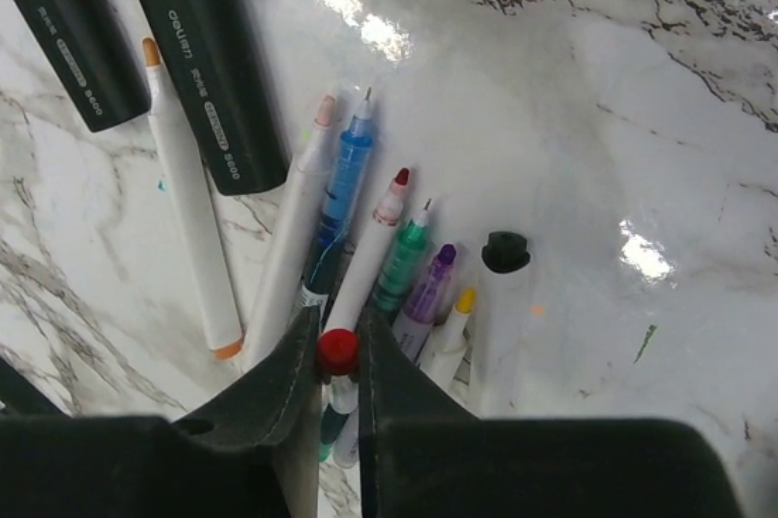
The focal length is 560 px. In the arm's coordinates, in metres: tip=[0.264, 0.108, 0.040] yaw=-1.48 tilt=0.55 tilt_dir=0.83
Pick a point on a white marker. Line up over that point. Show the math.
White marker: at (380, 230)
Where the gripper would land: (373, 281)
Error right in the image ≈ 0.002 m
Error up in the image ≈ 0.017 m
Image right, in the arm's axes = (cos(yaw), sin(yaw)) = (cos(-1.48), sin(-1.48)) = (0.091, -0.996)
Image up, in the arm's axes = (-sin(yaw), cos(yaw)) = (0.996, 0.091)
Move = error right × image right + error up × image up = 0.002 × (0.091, -0.996) + 0.017 × (0.996, 0.091) = (0.017, 0.000) m
Goal = tip + move = (0.264, 0.108) + (0.017, 0.000) = (0.281, 0.108) m
Distance to move = √(0.017² + 0.000²) = 0.017 m
Lined up before the move (within 0.02 m)? 0.017 < 0.02, so yes
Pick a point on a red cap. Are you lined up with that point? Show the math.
Red cap: at (339, 360)
Where the gripper would land: (373, 281)
Error right in the image ≈ 0.009 m (as if seen from straight overhead; perspective puts the point's pixel left of the landing spot)
Error up in the image ≈ 0.005 m (as if seen from straight overhead; perspective puts the point's pixel below the landing spot)
Image right, in the arm's axes = (cos(yaw), sin(yaw)) = (cos(-1.48), sin(-1.48)) = (0.091, -0.996)
Image up, in the arm's axes = (-sin(yaw), cos(yaw)) = (0.996, 0.091)
Move = error right × image right + error up × image up = 0.009 × (0.091, -0.996) + 0.005 × (0.996, 0.091) = (0.006, -0.009) m
Goal = tip + move = (0.264, 0.108) + (0.006, -0.009) = (0.270, 0.099) m
Distance to move = √(0.006² + (-0.009)²) = 0.011 m
Lined up (within 0.02 m)? 0.011 < 0.02, so yes
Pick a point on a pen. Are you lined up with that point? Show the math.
Pen: at (175, 144)
Where the gripper would land: (373, 281)
Error right in the image ≈ -0.063 m
Error up in the image ≈ 0.037 m
Image right, in the arm's axes = (cos(yaw), sin(yaw)) = (cos(-1.48), sin(-1.48)) = (0.091, -0.996)
Image up, in the arm's axes = (-sin(yaw), cos(yaw)) = (0.996, 0.091)
Move = error right × image right + error up × image up = -0.063 × (0.091, -0.996) + 0.037 × (0.996, 0.091) = (0.031, 0.066) m
Goal = tip + move = (0.264, 0.108) + (0.031, 0.066) = (0.295, 0.174) m
Distance to move = √(0.031² + 0.066²) = 0.073 m
Lined up (within 0.02 m)? 0.073 ≥ 0.02, so no
